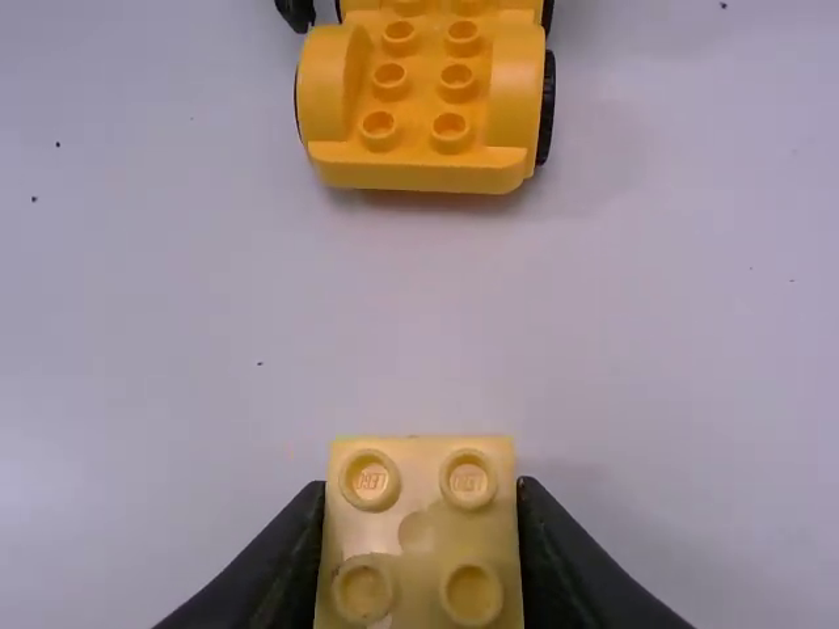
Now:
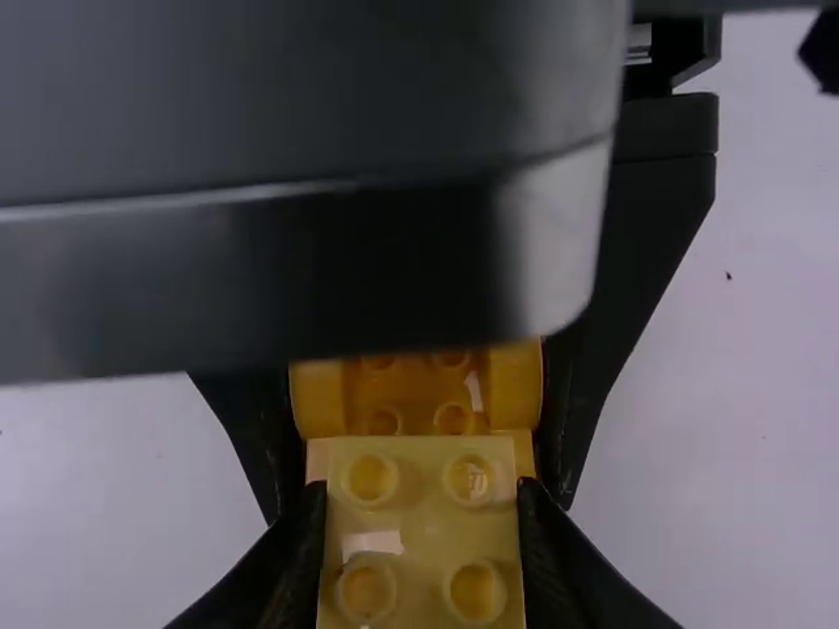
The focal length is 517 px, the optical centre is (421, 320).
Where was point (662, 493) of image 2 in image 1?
[672, 175]
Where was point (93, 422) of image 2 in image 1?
[119, 185]
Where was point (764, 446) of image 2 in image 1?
[768, 129]
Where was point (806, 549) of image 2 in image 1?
[820, 202]
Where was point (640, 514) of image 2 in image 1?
[653, 193]
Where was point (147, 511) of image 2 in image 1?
[175, 244]
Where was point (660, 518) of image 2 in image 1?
[672, 194]
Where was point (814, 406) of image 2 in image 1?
[814, 94]
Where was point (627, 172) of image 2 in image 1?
out of view
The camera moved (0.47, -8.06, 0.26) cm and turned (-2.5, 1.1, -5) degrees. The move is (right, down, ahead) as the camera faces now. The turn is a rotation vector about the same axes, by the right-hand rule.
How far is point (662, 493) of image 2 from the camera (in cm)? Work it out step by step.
Same point in image 1: (672, 175)
Lens distortion: small
Corrected for the turn = (672, 175) rotated by (2.5, -1.1, 5) degrees = (676, 174)
Disparity in y = 174 - 493 = -319 px
Pixels from centre = 174 - 320 = -146 px
Depth = (focal length * move down - pixels from centre * move ahead) / disparity = (517 * (-8.06) - (-146) * 0.26) / (-319) = (-4167.02 - (-37.96)) / (-319) = -4129.06 / (-319) = 12.9 cm
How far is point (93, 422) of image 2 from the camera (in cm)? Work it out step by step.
Same point in image 1: (119, 185)
Lens distortion: small
Corrected for the turn = (119, 185) rotated by (2.5, -1.1, 5) degrees = (116, 132)
Disparity in y = 132 - 422 = -290 px
Pixels from centre = 132 - 320 = -188 px
Depth = (focal length * move down - pixels from centre * move ahead) / disparity = (517 * (-8.06) - (-188) * 0.26) / (-290) = (-4167.02 - (-48.88)) / (-290) = -4118.14 / (-290) = 14.2 cm
